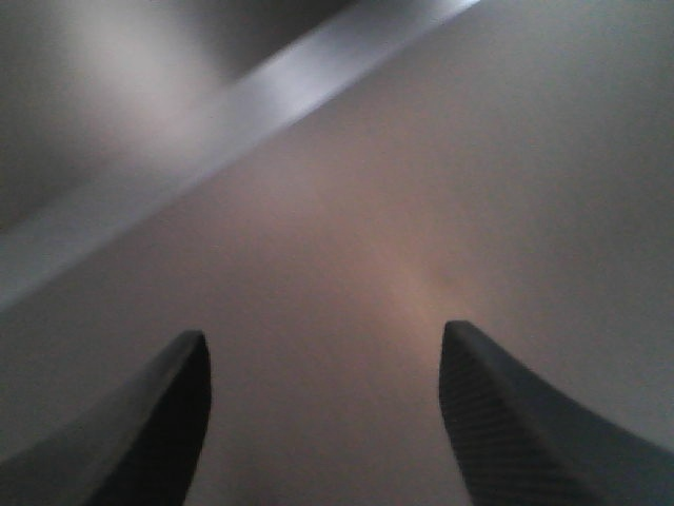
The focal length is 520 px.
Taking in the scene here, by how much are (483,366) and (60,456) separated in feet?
0.23

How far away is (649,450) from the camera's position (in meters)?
0.07

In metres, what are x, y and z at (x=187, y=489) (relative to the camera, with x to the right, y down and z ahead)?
(-0.026, 0.051, 0.102)

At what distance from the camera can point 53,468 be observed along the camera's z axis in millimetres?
66

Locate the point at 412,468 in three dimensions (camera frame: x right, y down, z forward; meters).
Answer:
(0.041, 0.107, 0.234)

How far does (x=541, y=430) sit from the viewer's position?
74mm

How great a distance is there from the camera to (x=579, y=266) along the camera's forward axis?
0.813ft

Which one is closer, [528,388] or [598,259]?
[528,388]

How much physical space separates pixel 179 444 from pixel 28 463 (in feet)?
0.10

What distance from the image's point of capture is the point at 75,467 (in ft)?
0.22

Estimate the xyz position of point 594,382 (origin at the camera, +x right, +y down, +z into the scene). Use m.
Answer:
(0.122, 0.068, 0.231)

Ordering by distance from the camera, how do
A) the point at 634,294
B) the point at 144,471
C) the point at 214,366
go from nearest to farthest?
the point at 144,471 < the point at 214,366 < the point at 634,294

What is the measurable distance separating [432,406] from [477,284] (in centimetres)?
6.2

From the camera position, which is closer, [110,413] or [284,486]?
[110,413]

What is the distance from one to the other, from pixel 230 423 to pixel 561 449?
0.662 feet

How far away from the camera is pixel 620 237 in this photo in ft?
0.82

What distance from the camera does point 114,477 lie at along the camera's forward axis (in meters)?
0.07

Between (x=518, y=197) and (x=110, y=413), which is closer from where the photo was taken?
(x=110, y=413)

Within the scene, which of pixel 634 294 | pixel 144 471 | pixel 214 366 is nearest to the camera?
pixel 144 471

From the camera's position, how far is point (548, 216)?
259 mm

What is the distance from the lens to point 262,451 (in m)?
0.24

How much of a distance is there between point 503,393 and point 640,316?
0.627ft
